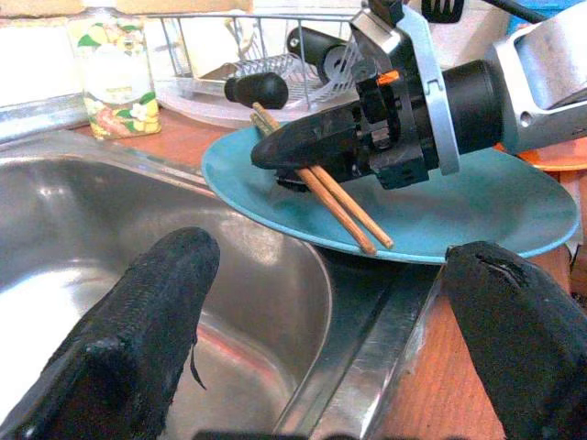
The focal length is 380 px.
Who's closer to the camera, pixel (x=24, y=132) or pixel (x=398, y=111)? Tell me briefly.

It looks like pixel (x=398, y=111) is nearer.

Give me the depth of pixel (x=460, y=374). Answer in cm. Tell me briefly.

It's about 15.8 centimetres away.

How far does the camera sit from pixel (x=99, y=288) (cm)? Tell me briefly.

40.7 centimetres, roughly.

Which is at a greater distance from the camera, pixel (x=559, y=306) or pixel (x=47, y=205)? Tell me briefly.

I think pixel (x=47, y=205).

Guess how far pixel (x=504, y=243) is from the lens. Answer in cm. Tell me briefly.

The depth is 20.2 centimetres.

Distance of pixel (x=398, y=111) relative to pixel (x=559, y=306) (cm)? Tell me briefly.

approx 14.2 centimetres

